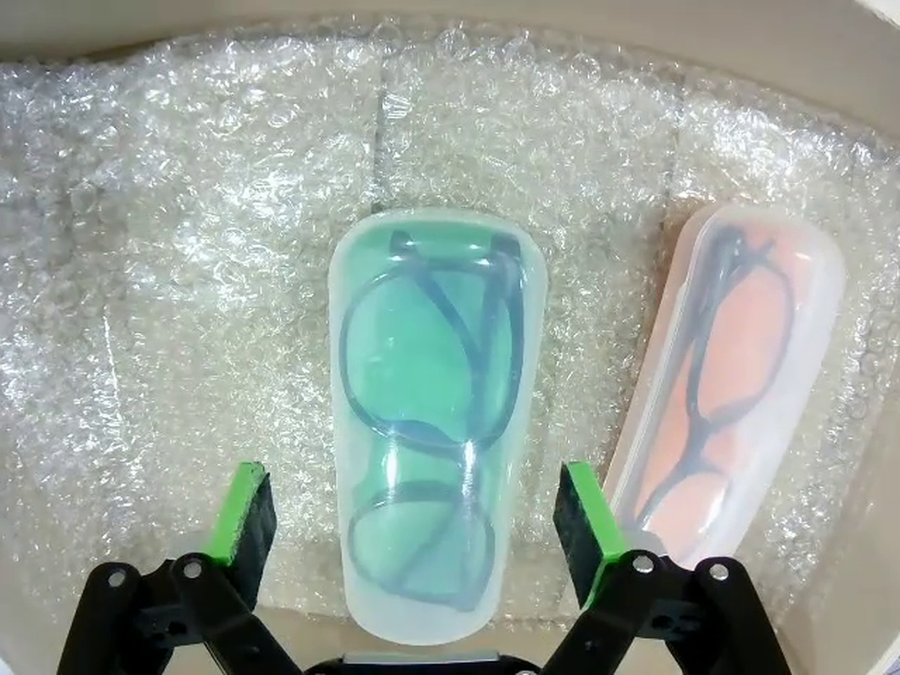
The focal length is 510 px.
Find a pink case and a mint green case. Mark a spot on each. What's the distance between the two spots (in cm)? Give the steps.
Pink case: at (730, 380), depth ~ 15.2 cm
Mint green case: at (429, 421), depth ~ 14.8 cm
Gap across the image ~ 10.0 cm
Depth gap = 15.2 - 14.8 = 0.4 cm
Total distance = sqrt(gap across the image**2 + depth gap**2) = sqrt(10.0**2 + 0.4**2) = 10.0 cm
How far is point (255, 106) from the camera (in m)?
0.13
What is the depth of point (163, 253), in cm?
15.1
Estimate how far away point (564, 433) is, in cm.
17.8
